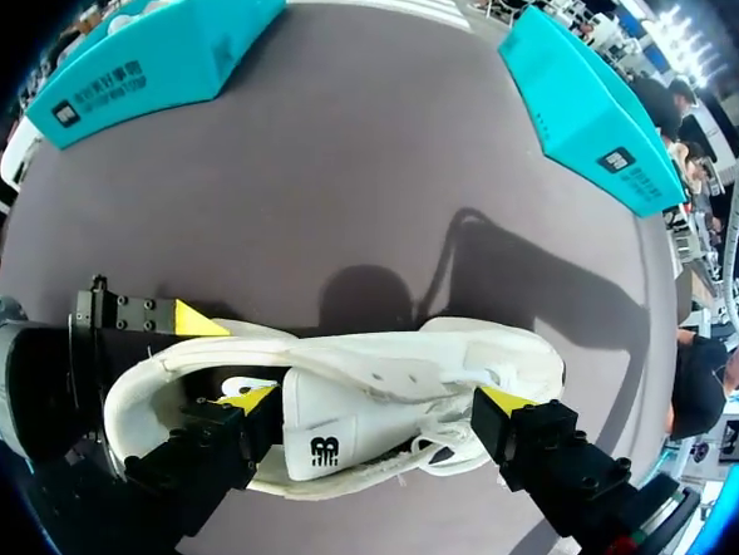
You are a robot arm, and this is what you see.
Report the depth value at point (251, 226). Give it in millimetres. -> The depth is 190mm.
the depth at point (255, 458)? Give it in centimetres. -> Point (255, 458) sits about 7.4cm away.
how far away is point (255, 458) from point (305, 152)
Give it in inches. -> 8.8in
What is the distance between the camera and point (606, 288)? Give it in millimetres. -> 257mm.
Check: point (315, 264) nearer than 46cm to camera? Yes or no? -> yes
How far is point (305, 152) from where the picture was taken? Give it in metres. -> I'd say 0.210m.
